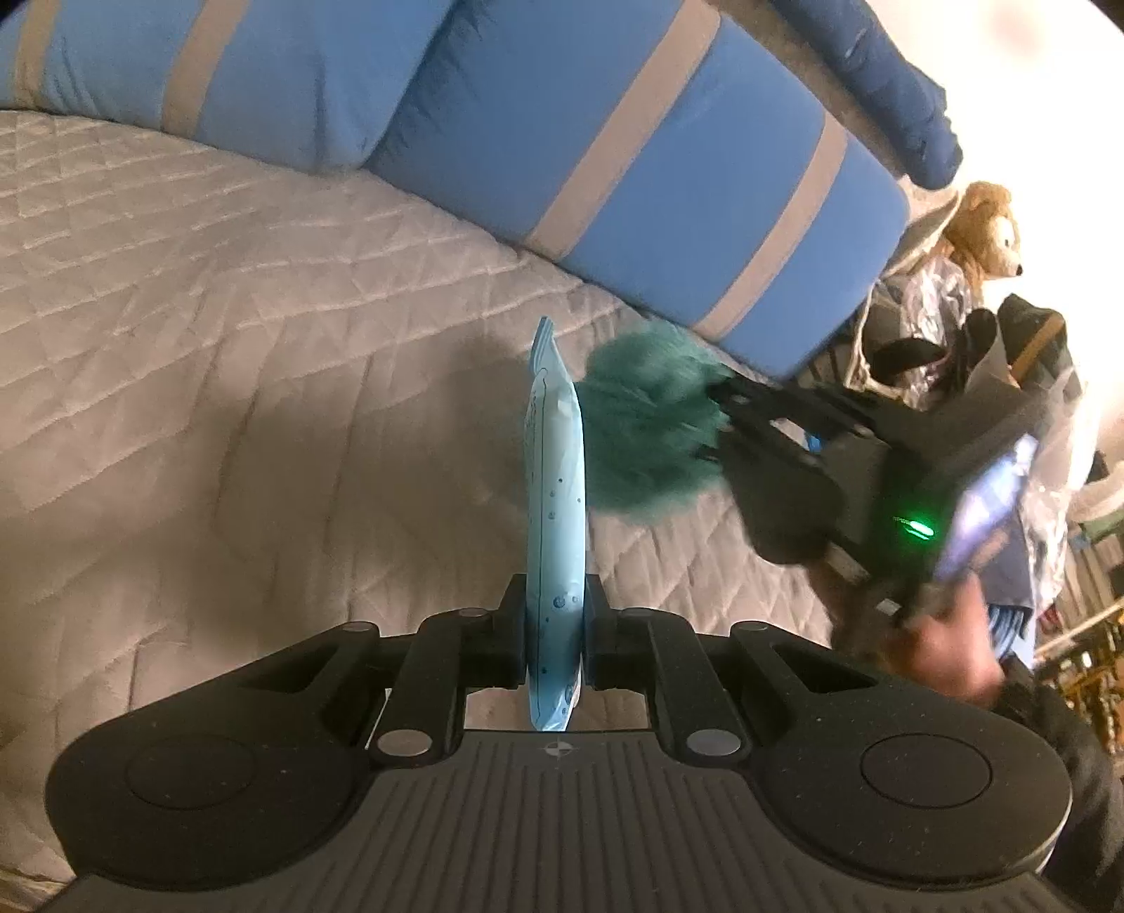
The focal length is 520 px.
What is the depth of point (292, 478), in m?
0.242
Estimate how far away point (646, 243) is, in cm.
46.9
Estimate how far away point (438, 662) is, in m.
0.078
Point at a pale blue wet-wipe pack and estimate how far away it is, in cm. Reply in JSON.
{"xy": [552, 454], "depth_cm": 11.3}
